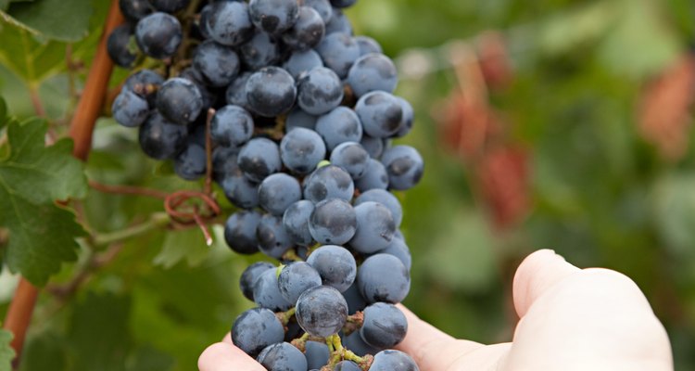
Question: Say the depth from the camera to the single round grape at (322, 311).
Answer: About 33 cm.

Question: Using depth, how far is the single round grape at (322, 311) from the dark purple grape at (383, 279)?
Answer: Around 3 cm.

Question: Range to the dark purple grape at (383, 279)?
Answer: It's roughly 36 cm from the lens.

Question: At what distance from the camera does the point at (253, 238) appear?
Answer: I'd estimate 39 cm.

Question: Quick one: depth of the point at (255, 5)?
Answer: Looks like 39 cm.

